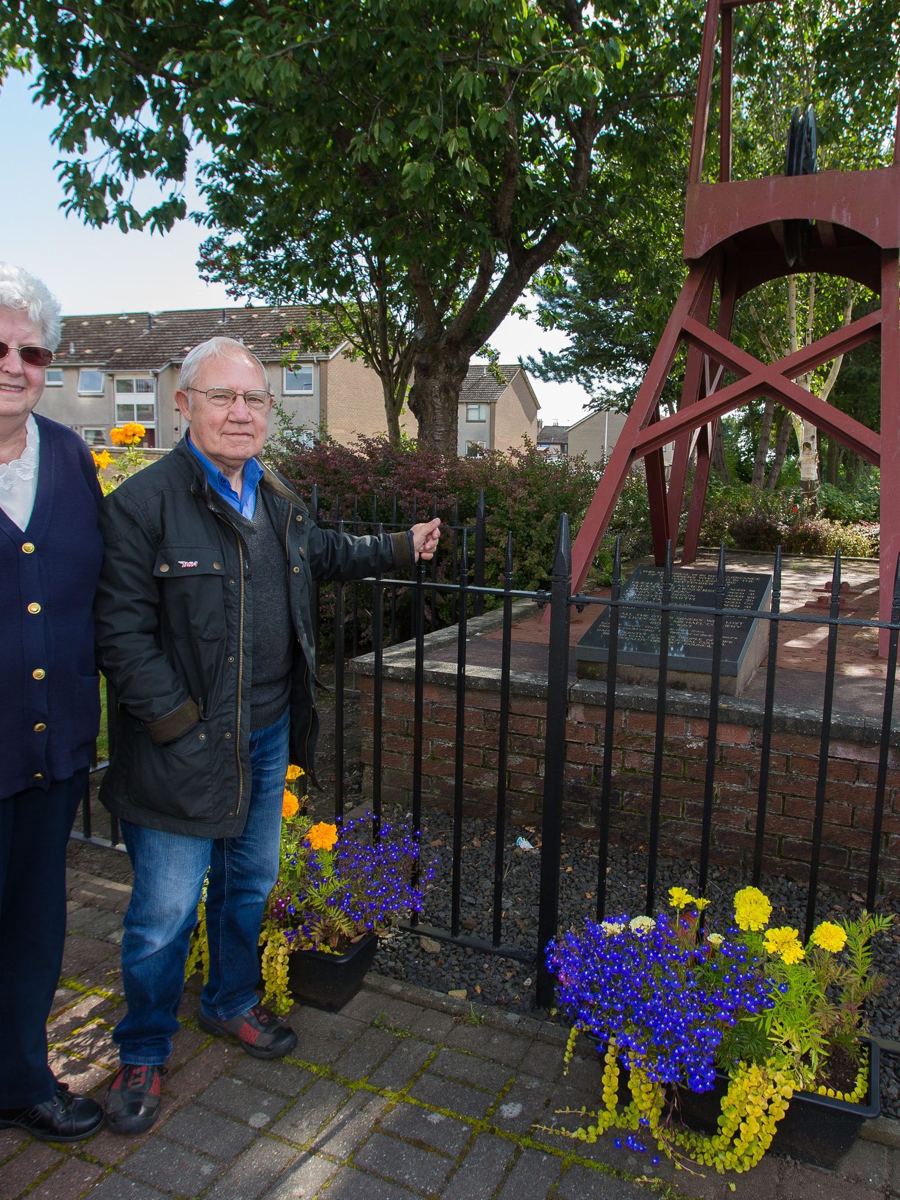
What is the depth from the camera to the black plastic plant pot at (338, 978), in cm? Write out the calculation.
Opposite edges: (288, 962), (372, 962)
True size across the line of sight ≈ 25.7 cm
Size in the image = 372 − 288 = 84 px
Focal length ≈ 890 px
Depth = focal length × true size / size in the image = 890 × 25.7 / 84 = 272.3 cm
